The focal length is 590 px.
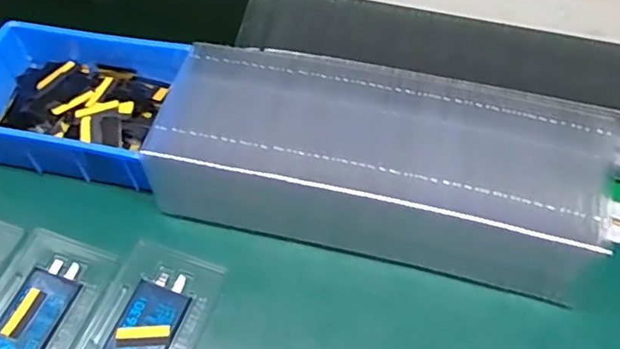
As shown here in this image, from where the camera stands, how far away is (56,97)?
552 mm

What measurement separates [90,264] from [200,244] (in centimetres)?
9.0

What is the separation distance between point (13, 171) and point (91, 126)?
90 millimetres

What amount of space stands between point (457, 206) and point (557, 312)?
0.14m

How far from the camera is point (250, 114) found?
462 mm

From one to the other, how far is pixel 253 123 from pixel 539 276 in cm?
25.2

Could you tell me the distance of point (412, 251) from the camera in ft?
1.57

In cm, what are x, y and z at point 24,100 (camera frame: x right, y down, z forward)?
(-26.8, -7.0, 54.5)

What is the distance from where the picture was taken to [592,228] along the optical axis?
1.368 feet

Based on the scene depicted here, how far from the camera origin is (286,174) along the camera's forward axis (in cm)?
42.9

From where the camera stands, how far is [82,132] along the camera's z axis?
523 millimetres

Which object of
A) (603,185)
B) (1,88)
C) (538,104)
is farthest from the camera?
(1,88)

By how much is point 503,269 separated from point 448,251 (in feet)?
0.14

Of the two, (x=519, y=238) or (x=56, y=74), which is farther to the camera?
(x=56, y=74)

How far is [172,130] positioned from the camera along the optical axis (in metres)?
0.45

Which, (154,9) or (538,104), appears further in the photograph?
(154,9)

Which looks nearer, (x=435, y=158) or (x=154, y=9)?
(x=435, y=158)

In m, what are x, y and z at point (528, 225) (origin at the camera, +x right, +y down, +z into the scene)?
(0.153, 0.036, 0.418)

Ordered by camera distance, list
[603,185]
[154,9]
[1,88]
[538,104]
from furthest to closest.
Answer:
[154,9]
[1,88]
[538,104]
[603,185]

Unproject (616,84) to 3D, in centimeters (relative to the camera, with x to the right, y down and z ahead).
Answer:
(25.8, -7.7, 50.0)

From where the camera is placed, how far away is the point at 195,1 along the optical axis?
971mm

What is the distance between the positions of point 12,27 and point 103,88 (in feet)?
0.34

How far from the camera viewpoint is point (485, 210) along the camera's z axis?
421 millimetres
